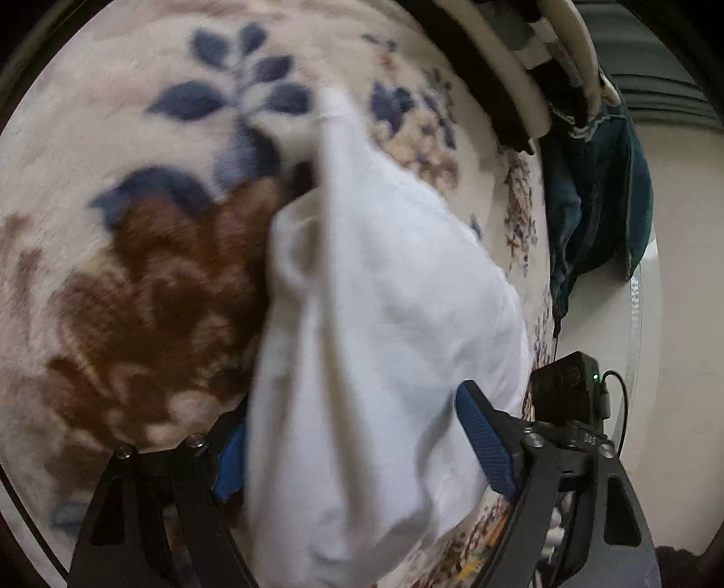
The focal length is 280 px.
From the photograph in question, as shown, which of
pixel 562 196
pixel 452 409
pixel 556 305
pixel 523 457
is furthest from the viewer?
pixel 556 305

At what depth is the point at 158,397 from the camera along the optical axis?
0.197 feet

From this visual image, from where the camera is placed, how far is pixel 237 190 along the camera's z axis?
0.245ft

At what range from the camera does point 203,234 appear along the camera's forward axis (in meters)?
0.069

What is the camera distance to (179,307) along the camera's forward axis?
0.065 meters

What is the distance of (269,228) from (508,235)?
294mm

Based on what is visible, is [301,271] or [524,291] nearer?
[301,271]

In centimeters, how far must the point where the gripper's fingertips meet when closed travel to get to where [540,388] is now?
20.9

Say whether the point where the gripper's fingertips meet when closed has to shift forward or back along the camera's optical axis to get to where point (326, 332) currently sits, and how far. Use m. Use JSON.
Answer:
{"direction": "back", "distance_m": 0.056}

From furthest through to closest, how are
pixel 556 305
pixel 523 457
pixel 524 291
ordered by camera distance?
pixel 556 305, pixel 524 291, pixel 523 457

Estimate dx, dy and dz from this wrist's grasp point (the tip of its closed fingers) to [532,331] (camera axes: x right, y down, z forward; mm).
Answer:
(286, 3, 272)

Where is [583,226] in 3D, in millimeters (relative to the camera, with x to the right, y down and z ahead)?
(517, -193, 472)

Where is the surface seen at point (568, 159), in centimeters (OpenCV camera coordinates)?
(43.9, -32.1, 40.2)

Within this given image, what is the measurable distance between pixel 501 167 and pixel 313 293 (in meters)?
0.313

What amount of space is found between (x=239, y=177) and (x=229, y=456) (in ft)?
0.277

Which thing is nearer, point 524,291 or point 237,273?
point 237,273

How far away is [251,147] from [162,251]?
0.045m

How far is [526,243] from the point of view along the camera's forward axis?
34.8 cm

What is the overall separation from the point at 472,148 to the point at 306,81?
18.3cm

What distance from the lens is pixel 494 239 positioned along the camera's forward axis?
24.9 centimetres

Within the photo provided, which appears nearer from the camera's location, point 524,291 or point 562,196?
point 524,291

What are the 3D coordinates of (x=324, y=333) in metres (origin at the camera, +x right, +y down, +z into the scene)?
(-0.011, 0.007, 0.074)

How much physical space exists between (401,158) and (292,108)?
71 mm

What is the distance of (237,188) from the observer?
2.94 inches

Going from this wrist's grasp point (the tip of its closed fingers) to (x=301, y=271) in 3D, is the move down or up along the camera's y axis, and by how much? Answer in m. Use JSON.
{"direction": "up", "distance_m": 0.045}

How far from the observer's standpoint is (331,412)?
0.073 m

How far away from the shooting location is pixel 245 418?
7.4 cm
